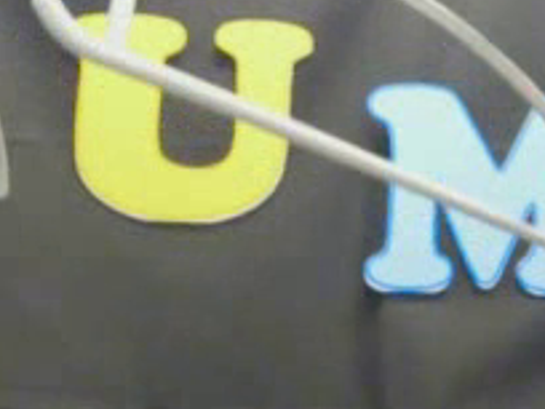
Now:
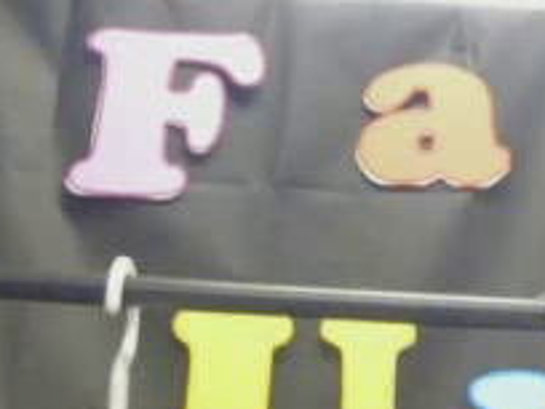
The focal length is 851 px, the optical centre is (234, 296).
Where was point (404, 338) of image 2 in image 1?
[301, 46]
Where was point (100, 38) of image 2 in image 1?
out of view
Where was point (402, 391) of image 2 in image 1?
[298, 100]
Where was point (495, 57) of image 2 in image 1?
out of view
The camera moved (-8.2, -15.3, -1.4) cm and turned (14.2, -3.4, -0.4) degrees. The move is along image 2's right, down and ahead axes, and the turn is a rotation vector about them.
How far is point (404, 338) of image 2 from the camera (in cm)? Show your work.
Same point in image 1: (301, 46)
Lens distortion: too large to triangulate
Depth ~ 119.5 cm
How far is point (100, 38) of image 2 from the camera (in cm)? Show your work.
Same point in image 1: out of view, so can't triangulate
Depth ~ 133.1 cm
